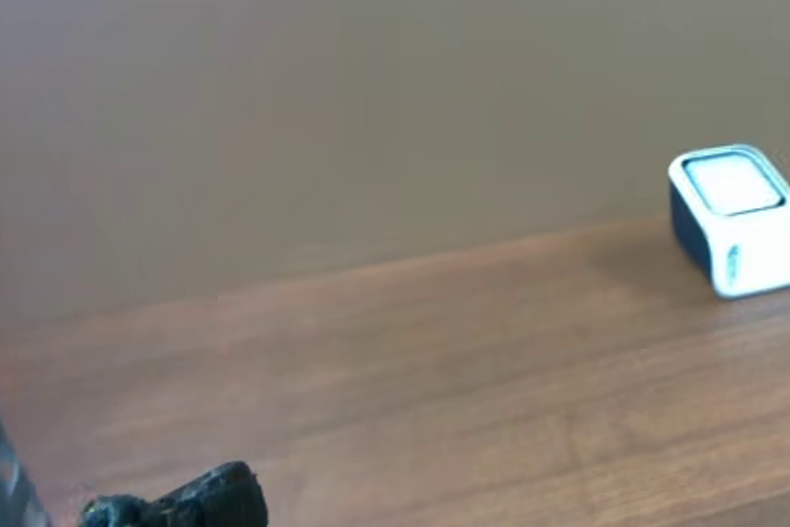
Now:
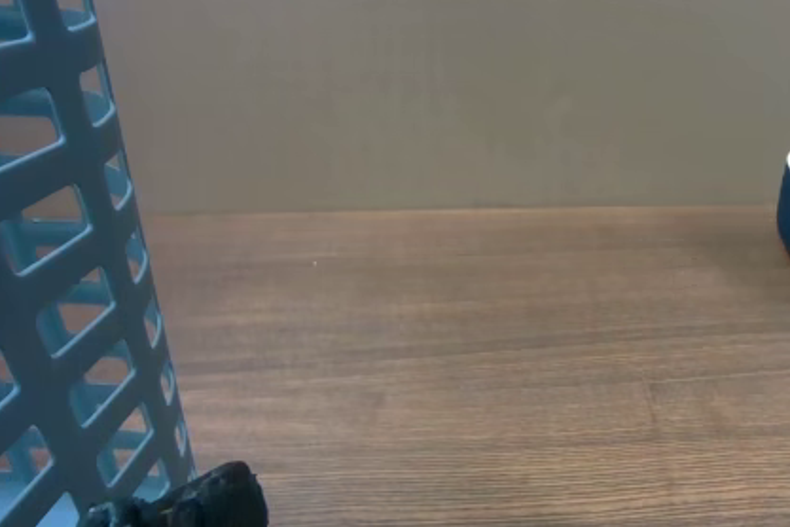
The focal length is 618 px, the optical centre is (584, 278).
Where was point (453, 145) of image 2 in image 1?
[348, 205]
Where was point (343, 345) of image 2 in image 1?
[258, 431]
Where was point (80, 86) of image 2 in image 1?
out of view
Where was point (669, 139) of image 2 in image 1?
[560, 166]
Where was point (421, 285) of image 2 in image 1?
[333, 353]
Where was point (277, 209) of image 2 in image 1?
[176, 298]
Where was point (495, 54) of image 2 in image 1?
[373, 111]
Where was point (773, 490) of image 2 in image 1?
[688, 495]
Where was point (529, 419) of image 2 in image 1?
[451, 472]
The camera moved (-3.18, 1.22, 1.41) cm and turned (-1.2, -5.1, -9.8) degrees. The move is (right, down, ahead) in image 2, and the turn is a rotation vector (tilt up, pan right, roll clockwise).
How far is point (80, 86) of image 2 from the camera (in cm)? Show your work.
Match in image 1: out of view, so can't triangulate
Estimated depth: about 17.1 cm
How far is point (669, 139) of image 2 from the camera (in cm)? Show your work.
Match in image 1: (560, 166)
Lens distortion: small
Without the rotation = (560, 166) rotated by (1.2, 5.1, 9.8) degrees = (635, 155)
Shift in x = 635 - 669 = -34 px
Pixels from centre = 635 - 584 = 51 px
Depth = (focal length * move right - pixels from centre * move ahead) / shift = (618 * (-3.18) - 51 * 1.41) / (-34) = (-1965.24 - 71.91) / (-34) = -2037.15 / (-34) = 59.9 cm
